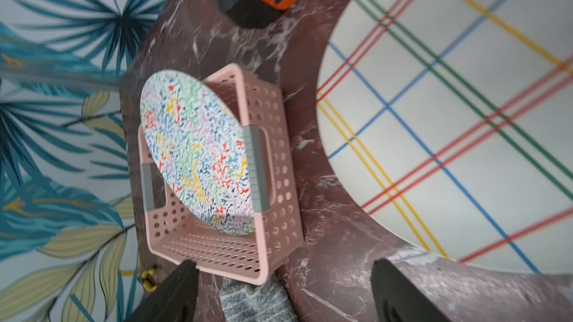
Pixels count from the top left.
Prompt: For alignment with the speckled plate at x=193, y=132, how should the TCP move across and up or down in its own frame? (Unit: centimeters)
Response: left by 13.3 centimeters / down by 4.3 centimeters

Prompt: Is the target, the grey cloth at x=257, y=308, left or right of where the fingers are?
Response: left

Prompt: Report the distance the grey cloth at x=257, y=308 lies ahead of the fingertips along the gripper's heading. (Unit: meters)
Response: 0.114 meters

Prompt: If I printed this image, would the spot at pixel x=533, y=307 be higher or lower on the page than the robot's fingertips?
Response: lower

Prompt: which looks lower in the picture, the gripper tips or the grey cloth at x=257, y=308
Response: the grey cloth at x=257, y=308

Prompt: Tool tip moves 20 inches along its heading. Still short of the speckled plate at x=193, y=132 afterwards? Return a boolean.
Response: false

